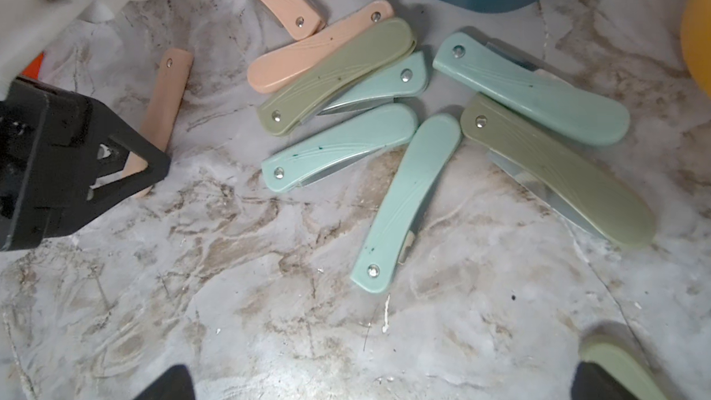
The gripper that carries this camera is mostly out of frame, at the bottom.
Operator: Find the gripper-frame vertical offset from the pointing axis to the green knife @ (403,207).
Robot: Down 2.2 centimeters.
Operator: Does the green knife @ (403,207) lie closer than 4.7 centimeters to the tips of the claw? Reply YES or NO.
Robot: NO.
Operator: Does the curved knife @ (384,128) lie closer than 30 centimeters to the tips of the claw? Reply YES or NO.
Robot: YES.
